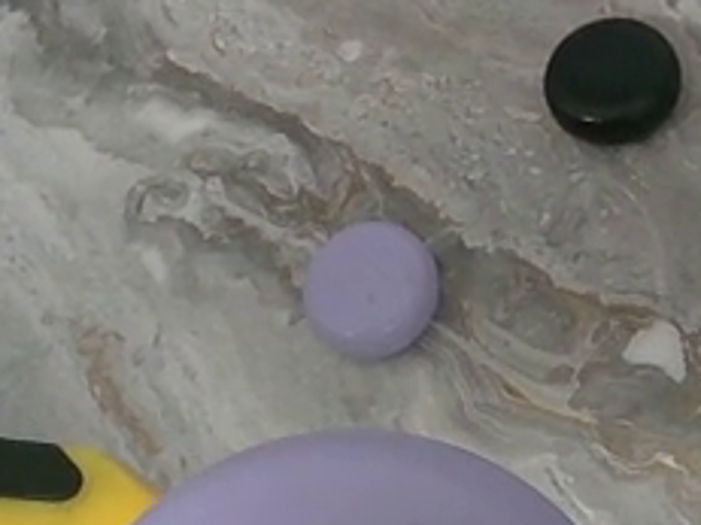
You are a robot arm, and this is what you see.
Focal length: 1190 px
> Someone meant to say 'the right one' of the black disc seen at (614, 80) and the lilac disc seen at (371, 292), as the camera sees them, but said 'the left one' by mistake. Which did they intend, the lilac disc seen at (371, 292) or the black disc seen at (614, 80)?
The black disc
> Suppose the lilac disc seen at (371, 292) and the black disc seen at (614, 80) swapped positions. From the camera's view, which side of the black disc seen at (614, 80) would the lilac disc seen at (371, 292) sit on, left or right?
Right
